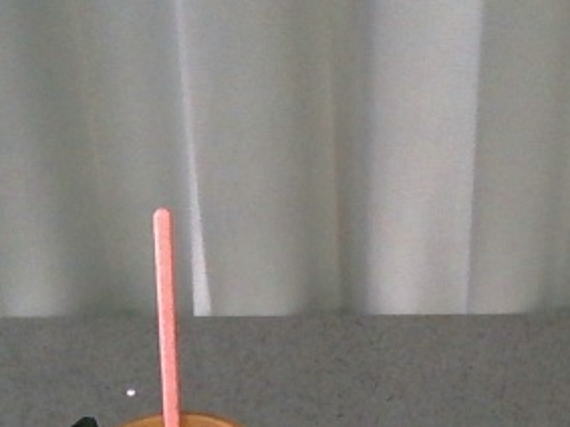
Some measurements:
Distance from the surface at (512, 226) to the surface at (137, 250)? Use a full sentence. The real-world distance between the surface at (137, 250) and the surface at (512, 226) is approximately 11.9 inches.
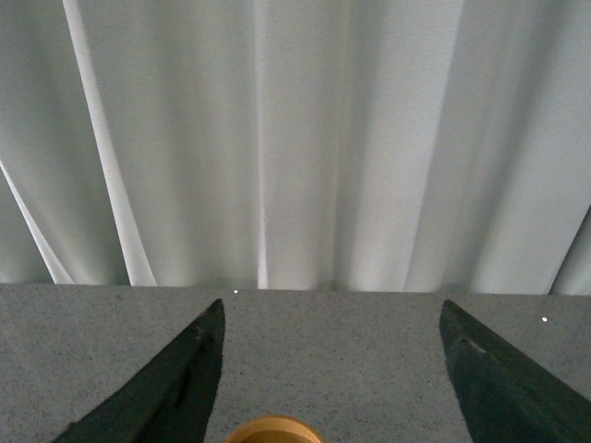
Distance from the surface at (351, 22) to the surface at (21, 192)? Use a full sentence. The real-world distance between the surface at (21, 192) and the surface at (351, 22) is approximately 17.7 inches.
